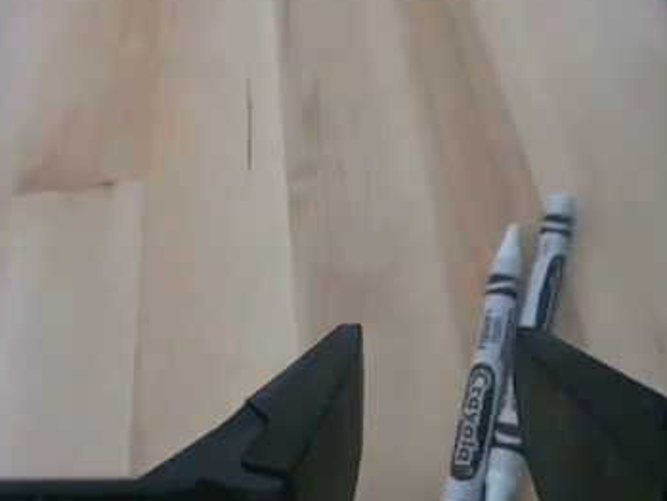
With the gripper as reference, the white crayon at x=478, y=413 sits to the right.
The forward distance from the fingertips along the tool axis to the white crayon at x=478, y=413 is 3.1 cm.
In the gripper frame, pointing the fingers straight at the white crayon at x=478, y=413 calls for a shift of 1.3 cm to the right and 3.5 cm down.
